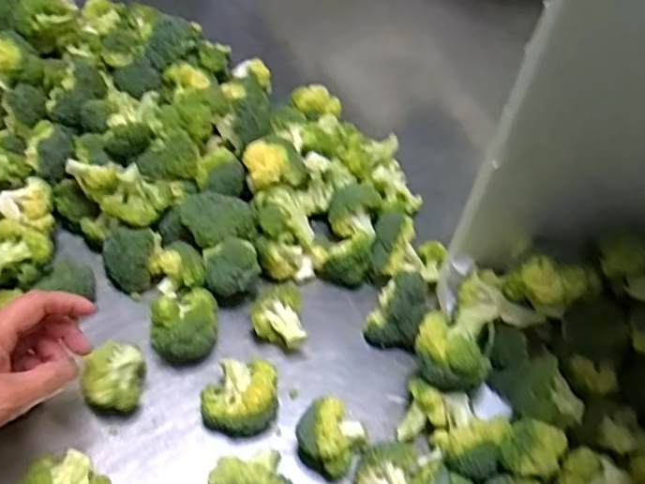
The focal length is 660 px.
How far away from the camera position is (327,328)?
57.2 centimetres

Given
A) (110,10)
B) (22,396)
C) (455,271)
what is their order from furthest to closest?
1. (110,10)
2. (455,271)
3. (22,396)

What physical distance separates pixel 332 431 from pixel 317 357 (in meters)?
0.093

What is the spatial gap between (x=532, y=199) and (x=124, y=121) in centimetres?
35.3

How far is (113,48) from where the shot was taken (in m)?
0.675

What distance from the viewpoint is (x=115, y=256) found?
21.70 inches

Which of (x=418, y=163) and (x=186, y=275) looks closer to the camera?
(x=186, y=275)

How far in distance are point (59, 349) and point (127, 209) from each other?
149 mm

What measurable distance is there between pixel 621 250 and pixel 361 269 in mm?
204

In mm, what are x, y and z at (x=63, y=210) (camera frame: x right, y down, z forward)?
(-236, -29, 591)

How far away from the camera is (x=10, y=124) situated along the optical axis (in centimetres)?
62.5

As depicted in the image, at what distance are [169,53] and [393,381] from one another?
38.1cm

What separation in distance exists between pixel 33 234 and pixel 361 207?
28.2cm

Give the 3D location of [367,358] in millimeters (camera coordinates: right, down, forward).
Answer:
(37, 97, 552)

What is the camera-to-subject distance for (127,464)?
47.9cm

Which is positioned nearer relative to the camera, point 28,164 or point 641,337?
point 641,337

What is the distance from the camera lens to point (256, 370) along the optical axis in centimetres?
50.2

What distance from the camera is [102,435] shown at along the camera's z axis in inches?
19.35

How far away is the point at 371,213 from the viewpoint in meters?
0.623

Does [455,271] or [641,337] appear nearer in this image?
[641,337]

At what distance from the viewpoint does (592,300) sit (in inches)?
18.63

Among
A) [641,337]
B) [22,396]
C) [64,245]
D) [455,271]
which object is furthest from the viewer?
[64,245]

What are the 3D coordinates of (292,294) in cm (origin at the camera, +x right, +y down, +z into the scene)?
(-2.5, 4.3, 54.5)
